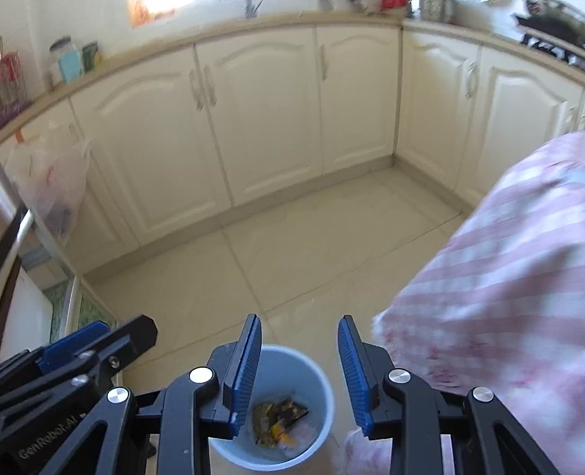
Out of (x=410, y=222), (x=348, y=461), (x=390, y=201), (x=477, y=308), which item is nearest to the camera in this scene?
(x=477, y=308)

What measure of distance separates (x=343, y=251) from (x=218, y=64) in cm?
79.3

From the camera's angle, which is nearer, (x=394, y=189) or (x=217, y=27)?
(x=217, y=27)

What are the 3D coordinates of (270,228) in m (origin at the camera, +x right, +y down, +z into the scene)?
(-0.090, -0.039, 1.164)

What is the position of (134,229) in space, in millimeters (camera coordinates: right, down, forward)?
(-623, -37, 993)

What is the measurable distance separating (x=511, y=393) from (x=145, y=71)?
3.330 ft

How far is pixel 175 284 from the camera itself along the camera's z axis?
99.7cm

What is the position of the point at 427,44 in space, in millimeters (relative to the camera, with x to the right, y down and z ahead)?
(538, -791, 852)

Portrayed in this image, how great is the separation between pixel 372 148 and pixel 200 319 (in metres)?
1.08

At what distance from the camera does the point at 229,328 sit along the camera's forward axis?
844mm

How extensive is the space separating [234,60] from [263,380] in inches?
36.96

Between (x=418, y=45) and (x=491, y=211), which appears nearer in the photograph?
(x=491, y=211)

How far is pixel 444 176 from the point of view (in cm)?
111.5

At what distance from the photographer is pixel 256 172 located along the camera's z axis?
1.10 metres

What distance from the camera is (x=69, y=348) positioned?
0.12 metres

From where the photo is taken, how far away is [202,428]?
0.06m

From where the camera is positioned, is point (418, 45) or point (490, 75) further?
point (418, 45)

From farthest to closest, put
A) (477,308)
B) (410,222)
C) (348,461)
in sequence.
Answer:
1. (410,222)
2. (348,461)
3. (477,308)

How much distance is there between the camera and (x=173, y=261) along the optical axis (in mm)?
1082

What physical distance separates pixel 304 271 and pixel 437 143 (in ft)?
2.62

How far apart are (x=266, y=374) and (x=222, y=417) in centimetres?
57.3

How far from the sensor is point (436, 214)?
3.692 feet

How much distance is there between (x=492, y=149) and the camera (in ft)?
2.70
